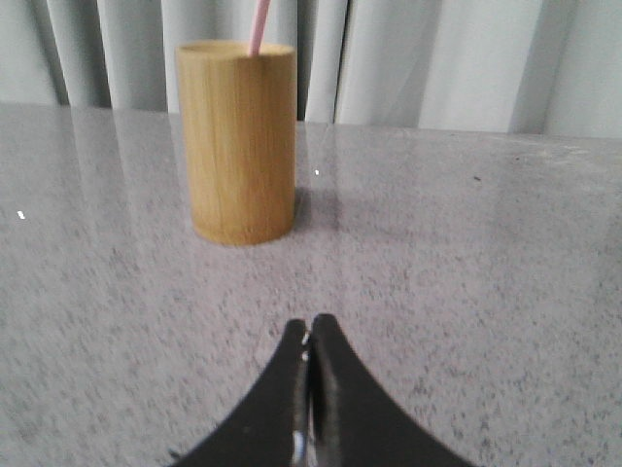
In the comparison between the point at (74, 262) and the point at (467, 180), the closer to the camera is the point at (74, 262).
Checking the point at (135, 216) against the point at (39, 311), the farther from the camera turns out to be the point at (135, 216).
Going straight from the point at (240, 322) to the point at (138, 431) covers 3 inches.
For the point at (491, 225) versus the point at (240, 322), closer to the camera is the point at (240, 322).
